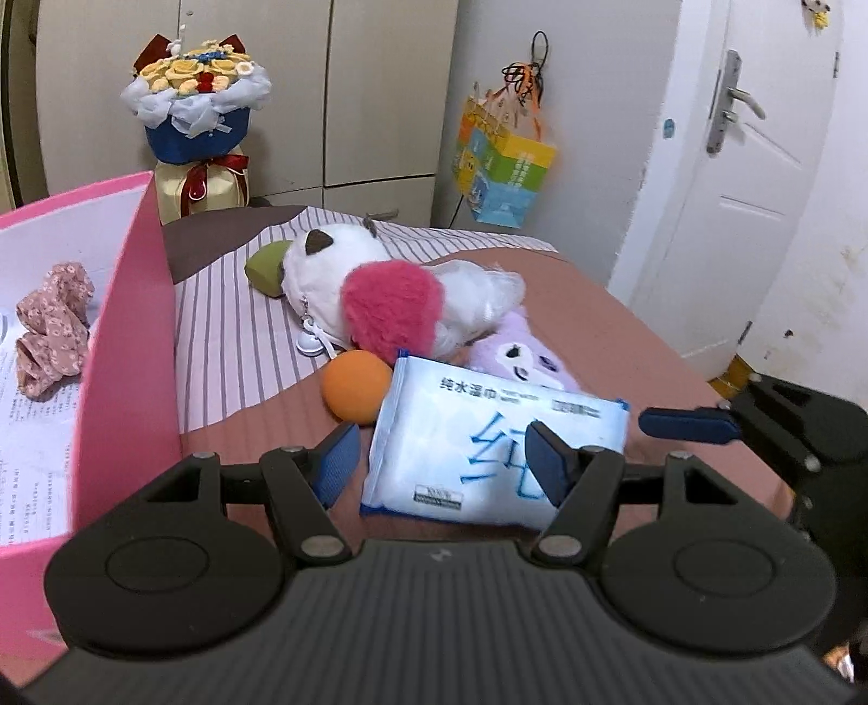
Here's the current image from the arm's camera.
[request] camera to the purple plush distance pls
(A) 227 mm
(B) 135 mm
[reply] A
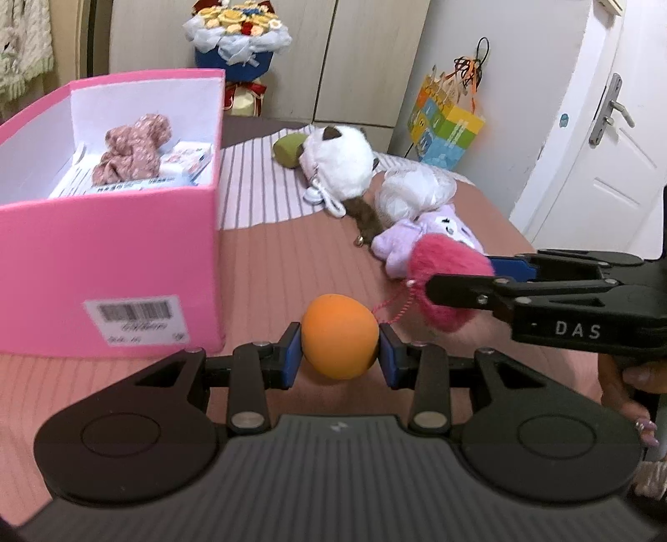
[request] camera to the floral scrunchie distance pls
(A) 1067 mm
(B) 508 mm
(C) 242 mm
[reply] C
